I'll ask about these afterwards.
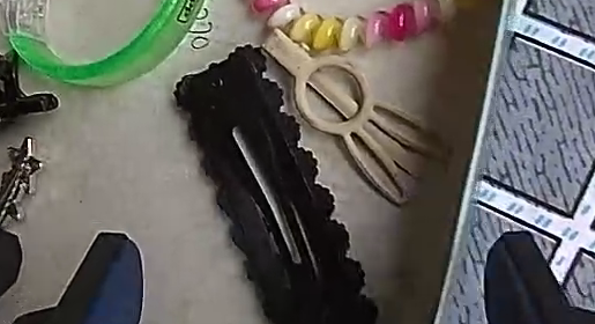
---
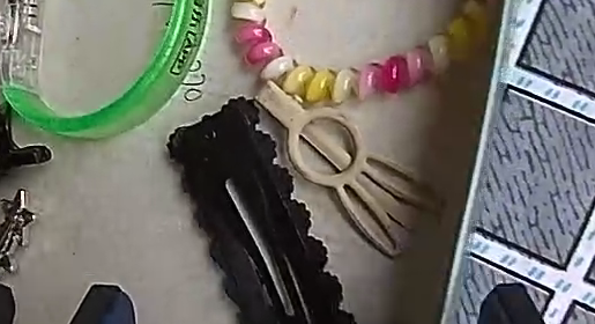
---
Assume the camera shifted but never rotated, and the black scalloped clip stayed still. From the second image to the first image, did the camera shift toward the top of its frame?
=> No
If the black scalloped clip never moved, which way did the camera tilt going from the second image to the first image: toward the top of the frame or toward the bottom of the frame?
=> Toward the bottom of the frame
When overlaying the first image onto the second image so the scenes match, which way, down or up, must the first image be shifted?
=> Down
